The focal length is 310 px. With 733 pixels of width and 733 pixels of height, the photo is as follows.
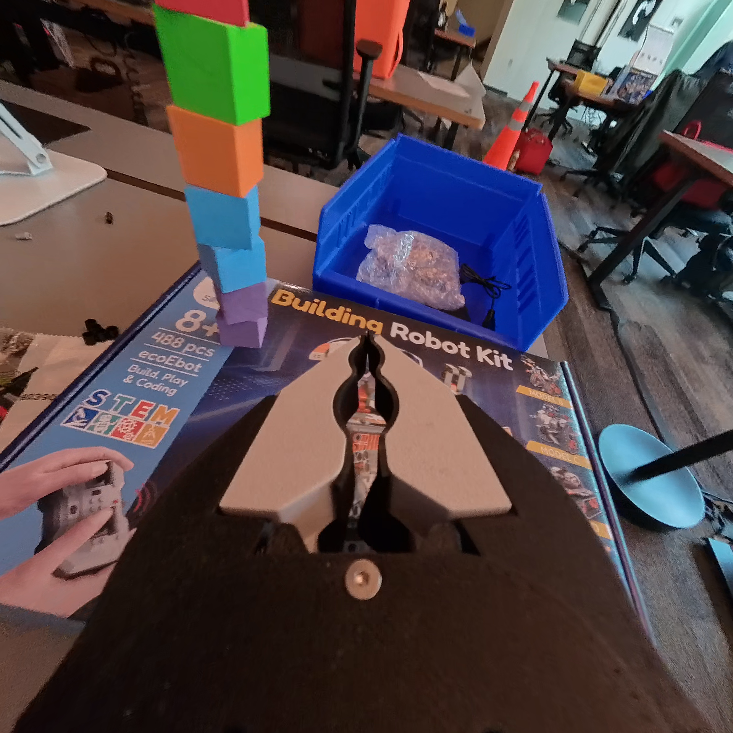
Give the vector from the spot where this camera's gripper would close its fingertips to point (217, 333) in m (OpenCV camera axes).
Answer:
(-0.102, -0.007, 0.056)

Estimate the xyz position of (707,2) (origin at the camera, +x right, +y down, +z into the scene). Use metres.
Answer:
(5.166, -5.513, 4.657)

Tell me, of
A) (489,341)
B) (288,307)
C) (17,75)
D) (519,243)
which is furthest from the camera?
(17,75)

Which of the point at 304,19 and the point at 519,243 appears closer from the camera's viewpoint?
the point at 519,243

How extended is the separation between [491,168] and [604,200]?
3995mm

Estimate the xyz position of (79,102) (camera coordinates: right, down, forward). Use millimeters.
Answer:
(-1500, -1379, 1606)

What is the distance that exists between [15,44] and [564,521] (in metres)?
3.16

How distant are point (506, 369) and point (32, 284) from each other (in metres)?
0.41

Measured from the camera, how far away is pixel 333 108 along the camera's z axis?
3.765 ft

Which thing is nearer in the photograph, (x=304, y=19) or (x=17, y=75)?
(x=304, y=19)

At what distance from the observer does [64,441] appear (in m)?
0.15

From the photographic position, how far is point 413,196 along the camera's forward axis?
18.46 inches

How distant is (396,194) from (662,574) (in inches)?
53.37

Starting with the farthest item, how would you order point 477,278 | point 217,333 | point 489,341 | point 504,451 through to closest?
point 477,278 > point 489,341 > point 217,333 > point 504,451

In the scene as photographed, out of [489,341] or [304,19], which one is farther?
[304,19]

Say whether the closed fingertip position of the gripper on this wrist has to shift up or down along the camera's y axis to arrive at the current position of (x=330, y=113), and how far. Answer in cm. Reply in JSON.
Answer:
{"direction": "up", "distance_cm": 94.0}

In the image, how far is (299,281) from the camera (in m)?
0.35

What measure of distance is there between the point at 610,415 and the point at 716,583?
59.8 centimetres

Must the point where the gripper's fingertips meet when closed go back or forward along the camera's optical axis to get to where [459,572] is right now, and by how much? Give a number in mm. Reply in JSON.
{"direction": "back", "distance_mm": 102}

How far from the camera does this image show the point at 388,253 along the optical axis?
1.046 ft

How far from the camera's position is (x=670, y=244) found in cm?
284.6

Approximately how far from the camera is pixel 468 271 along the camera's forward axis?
13.86 inches

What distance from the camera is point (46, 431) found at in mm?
151

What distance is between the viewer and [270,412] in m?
0.09

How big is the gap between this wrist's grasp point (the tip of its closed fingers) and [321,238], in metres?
0.15

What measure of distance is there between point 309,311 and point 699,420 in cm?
200.9

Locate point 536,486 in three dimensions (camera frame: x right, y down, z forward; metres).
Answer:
(0.038, 0.027, 0.069)
